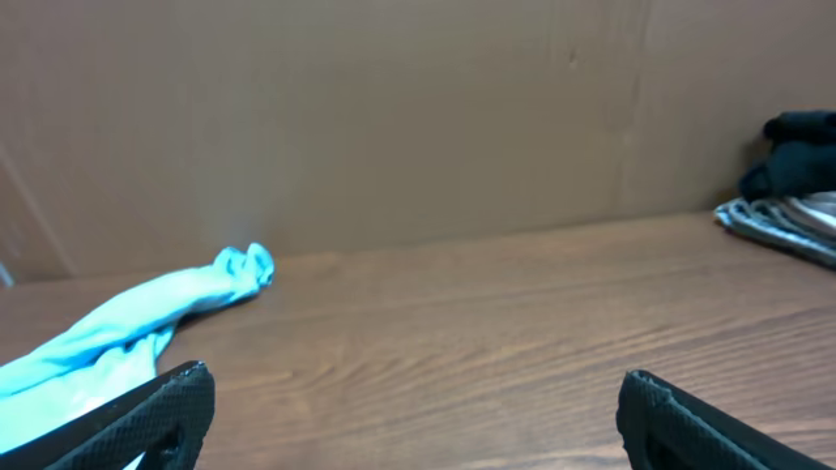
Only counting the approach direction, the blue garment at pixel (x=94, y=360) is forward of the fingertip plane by 23.4 cm.
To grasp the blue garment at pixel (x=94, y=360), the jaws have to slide left.
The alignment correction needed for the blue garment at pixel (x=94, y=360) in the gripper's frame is 30.8 cm left and 21.0 cm down.
